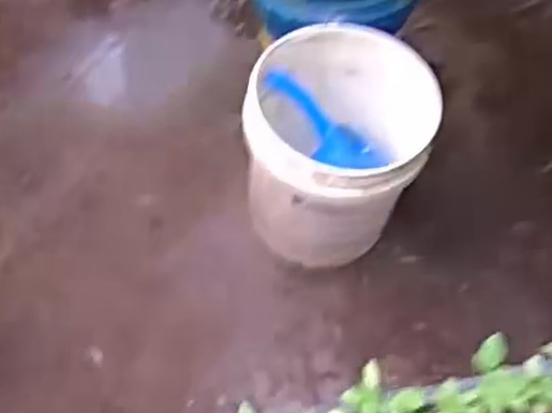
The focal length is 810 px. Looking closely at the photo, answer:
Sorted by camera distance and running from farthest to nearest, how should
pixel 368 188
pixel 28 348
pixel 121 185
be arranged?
1. pixel 121 185
2. pixel 28 348
3. pixel 368 188

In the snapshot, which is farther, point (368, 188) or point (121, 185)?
point (121, 185)

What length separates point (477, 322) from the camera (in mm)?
1420

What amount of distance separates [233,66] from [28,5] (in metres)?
0.581

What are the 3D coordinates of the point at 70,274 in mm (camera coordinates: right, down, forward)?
(-341, 112, 1372)

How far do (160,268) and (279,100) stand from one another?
34.8 centimetres

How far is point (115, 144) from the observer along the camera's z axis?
1.515 meters

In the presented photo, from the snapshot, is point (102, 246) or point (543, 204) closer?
point (102, 246)

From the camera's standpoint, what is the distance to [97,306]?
4.434 feet

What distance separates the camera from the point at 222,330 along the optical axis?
135.9 cm

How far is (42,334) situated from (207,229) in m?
0.314

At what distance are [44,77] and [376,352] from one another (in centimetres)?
96.0

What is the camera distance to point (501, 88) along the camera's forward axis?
5.616ft

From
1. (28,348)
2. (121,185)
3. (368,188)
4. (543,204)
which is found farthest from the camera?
(543,204)

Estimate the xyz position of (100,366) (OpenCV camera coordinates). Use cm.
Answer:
(-27.7, 25.2, 131.1)

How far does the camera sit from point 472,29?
1.754 m

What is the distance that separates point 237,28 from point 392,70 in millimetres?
568

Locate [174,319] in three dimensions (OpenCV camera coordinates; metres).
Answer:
(-0.166, 0.185, 1.352)

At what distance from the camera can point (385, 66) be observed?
4.301 ft

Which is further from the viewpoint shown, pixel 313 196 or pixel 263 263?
pixel 263 263

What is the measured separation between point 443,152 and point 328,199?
24.73 inches

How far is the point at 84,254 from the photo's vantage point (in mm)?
1390

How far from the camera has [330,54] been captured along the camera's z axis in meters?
1.390
